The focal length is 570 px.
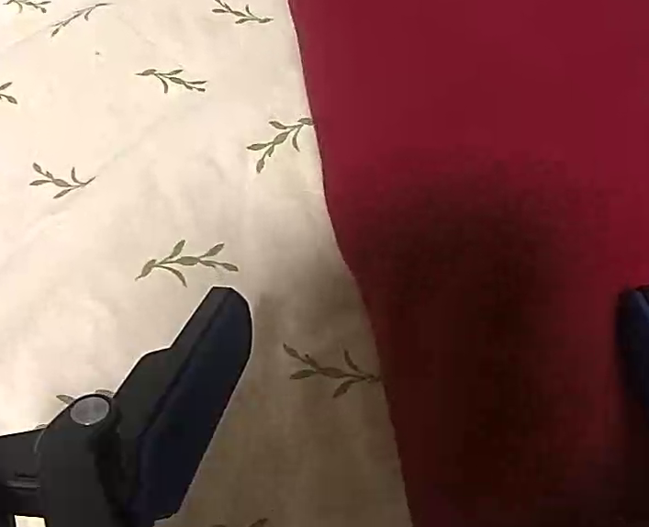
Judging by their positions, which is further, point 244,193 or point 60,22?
point 60,22

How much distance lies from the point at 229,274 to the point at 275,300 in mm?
15

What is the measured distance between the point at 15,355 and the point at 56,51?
11.4 cm

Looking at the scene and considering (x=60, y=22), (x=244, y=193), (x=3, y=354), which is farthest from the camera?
(x=60, y=22)

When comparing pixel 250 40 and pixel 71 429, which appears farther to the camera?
pixel 250 40

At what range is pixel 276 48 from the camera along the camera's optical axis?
0.197 m

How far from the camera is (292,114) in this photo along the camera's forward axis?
17.7 centimetres

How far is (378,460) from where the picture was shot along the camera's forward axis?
0.408 ft

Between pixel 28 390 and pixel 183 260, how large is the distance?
55 mm

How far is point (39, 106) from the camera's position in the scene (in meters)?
0.172

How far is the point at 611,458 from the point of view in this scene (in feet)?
0.317

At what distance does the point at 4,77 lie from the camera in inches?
7.00

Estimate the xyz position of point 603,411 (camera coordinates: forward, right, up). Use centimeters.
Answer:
(10.0, 5.3, -3.2)

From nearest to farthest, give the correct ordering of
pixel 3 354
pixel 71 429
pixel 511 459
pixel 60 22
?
pixel 71 429 < pixel 511 459 < pixel 3 354 < pixel 60 22

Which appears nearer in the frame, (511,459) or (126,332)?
(511,459)

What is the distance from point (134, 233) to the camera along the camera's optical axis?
0.500ft

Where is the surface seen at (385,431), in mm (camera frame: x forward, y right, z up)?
(128, 13, -39)

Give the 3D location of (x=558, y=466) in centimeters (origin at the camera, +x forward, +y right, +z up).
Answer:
(9.9, 4.3, -4.1)

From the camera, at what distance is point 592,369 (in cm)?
10.4

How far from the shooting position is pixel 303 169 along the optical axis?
0.546ft

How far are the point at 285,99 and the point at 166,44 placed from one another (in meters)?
0.054
